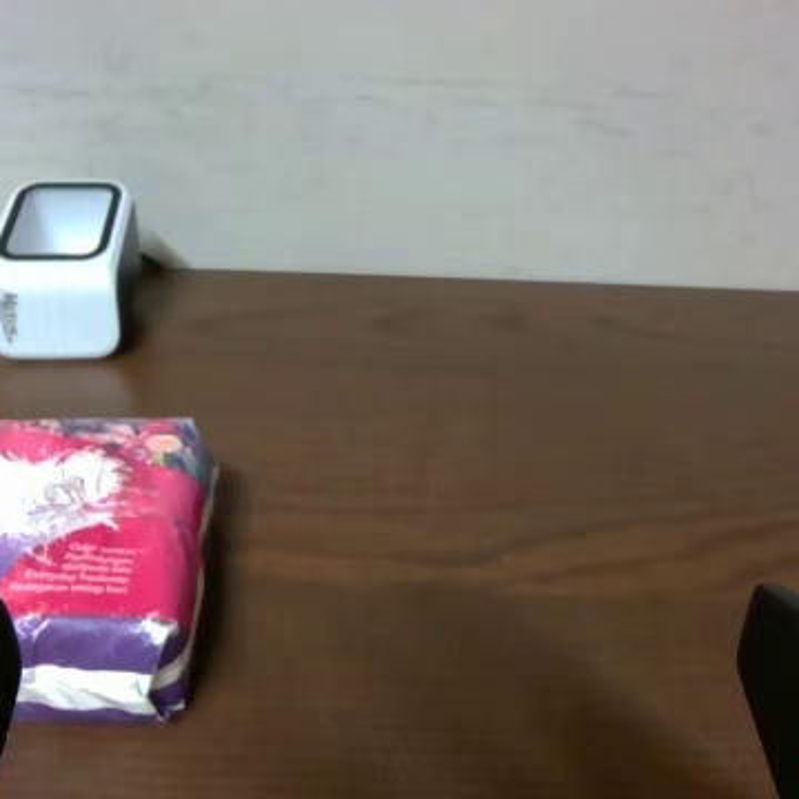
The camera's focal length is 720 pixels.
From the wrist camera's view, if the gripper slides left, is it moving toward or away from the white barcode scanner?

toward

If this image is rotated 90 degrees counterclockwise, would the white barcode scanner end up above or below the gripper?

below

